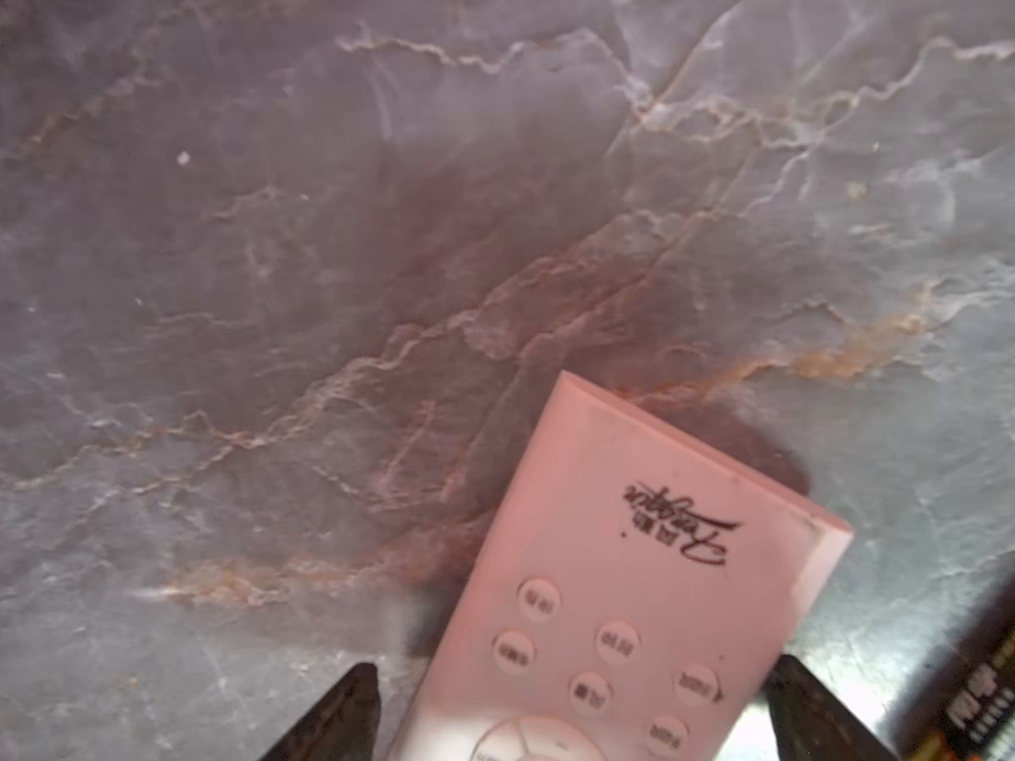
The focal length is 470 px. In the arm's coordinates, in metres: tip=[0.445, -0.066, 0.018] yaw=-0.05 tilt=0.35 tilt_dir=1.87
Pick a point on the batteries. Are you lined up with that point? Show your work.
Batteries: at (1004, 691)
Where the gripper would land: (570, 690)
Error right in the picture ≈ 0.079 m
Error up in the picture ≈ 0.006 m
Picture right, in the arm's axes = (cos(yaw), sin(yaw)) = (cos(-0.05), sin(-0.05)) = (0.999, -0.050)
Picture up, in the arm's axes = (-sin(yaw), cos(yaw)) = (0.050, 0.999)
Move = error right · picture right + error up · picture up = 0.079 · (0.999, -0.050) + 0.006 · (0.050, 0.999) = (0.079, 0.002) m
New position = tip + move = (0.445, -0.066) + (0.079, 0.002) = (0.524, -0.064) m
Distance to move = √(0.079² + 0.002²) = 0.079 m
Lined up (within 0.02 m)? 0.079 ≥ 0.02, so no
